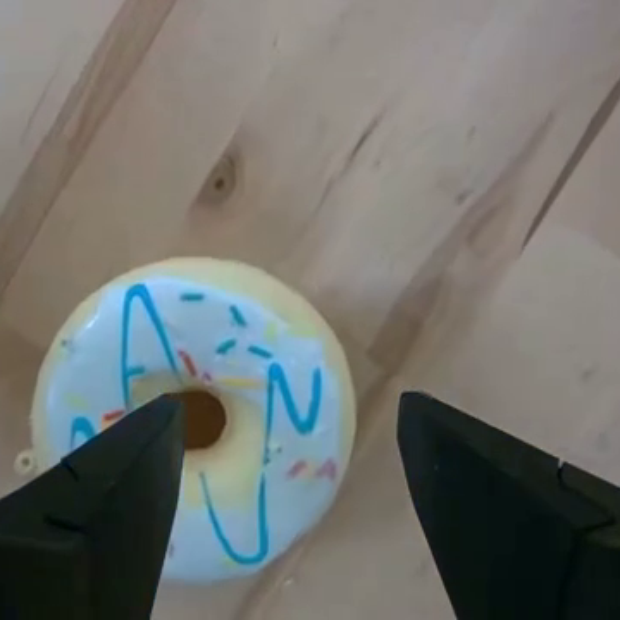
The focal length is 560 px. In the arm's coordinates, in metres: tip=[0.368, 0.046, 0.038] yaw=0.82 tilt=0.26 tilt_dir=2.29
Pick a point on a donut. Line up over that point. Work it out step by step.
Donut: pixel (195, 329)
Going straight down, the gripper lands at: (285, 387)
Error right in the picture ≈ -0.021 m
Error up in the picture ≈ 0.013 m
Picture right, in the arm's axes = (cos(yaw), sin(yaw)) = (cos(0.82), sin(0.82)) = (0.682, 0.731)
Picture up, in the arm's axes = (-sin(yaw), cos(yaw)) = (-0.731, 0.682)
Move = error right · picture right + error up · picture up = -0.021 · (0.682, 0.731) + 0.013 · (-0.731, 0.682) = (-0.024, -0.006) m
Goal = tip + move = (0.368, 0.046) + (-0.024, -0.006) = (0.344, 0.040) m
Distance to move = √((-0.024)² + (-0.006)²) = 0.025 m
Lined up already (within 0.02 m)? 0.025 ≥ 0.02, so no
